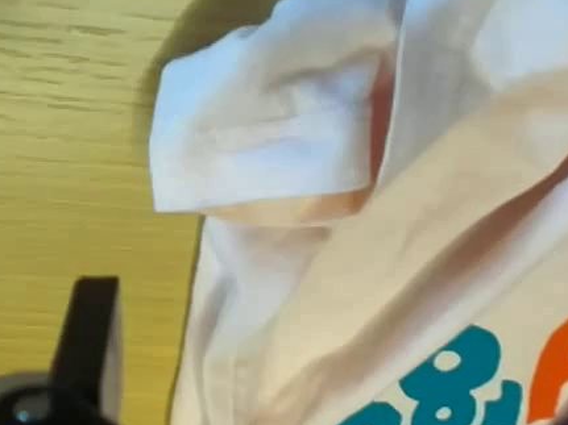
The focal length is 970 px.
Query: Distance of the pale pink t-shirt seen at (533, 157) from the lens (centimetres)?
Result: Approximately 25.5 centimetres.
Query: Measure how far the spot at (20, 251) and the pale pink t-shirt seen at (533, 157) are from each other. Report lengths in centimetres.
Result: roughly 14.2 centimetres
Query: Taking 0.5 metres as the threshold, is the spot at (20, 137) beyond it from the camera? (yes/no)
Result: no
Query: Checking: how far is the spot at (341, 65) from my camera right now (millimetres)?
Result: 237 millimetres or so.
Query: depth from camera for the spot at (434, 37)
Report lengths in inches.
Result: Estimated at 9.2 inches.
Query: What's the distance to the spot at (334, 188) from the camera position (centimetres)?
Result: 24.8 centimetres or so.
